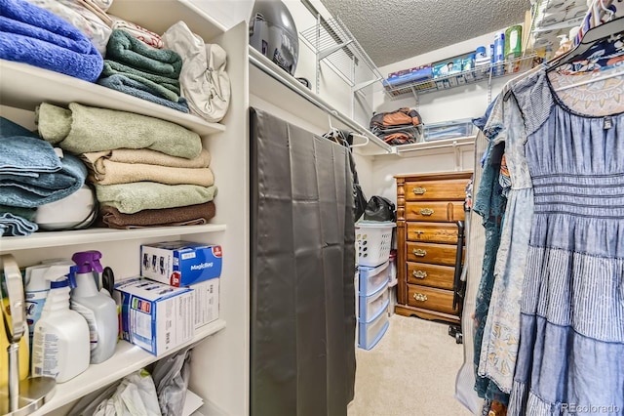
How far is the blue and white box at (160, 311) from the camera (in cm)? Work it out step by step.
Endpoints: (121, 316), (195, 316)
Physical size ≈ 20.8 cm
Size in pixels = 195 - 121 = 74 px
Focal length ≈ 250 px
Distance = focal length * physical size / size in pixels = 250 * 20.8 / 74 = 70.3 cm
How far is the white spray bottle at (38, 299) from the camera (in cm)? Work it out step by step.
Endpoints: (74, 264), (28, 332)
Physical size ≈ 18.5 cm
Size in pixels = sqrt((74 - 28)^2 + (332 - 264)^2) = 82 px
Distance = focal length * physical size / size in pixels = 250 * 18.5 / 82 = 56.4 cm
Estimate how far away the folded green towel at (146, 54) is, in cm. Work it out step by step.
Endpoints: (107, 42), (181, 68)
Physical size ≈ 21.4 cm
Size in pixels = sqrt((181 - 107)^2 + (68 - 42)^2) = 78 px
Distance = focal length * physical size / size in pixels = 250 * 21.4 / 78 = 68.6 cm
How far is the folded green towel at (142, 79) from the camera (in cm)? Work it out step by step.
Endpoints: (103, 69), (179, 92)
Physical size ≈ 22.1 cm
Size in pixels = sqrt((179 - 103)^2 + (92 - 69)^2) = 79 px
Distance = focal length * physical size / size in pixels = 250 * 22.1 / 79 = 69.9 cm
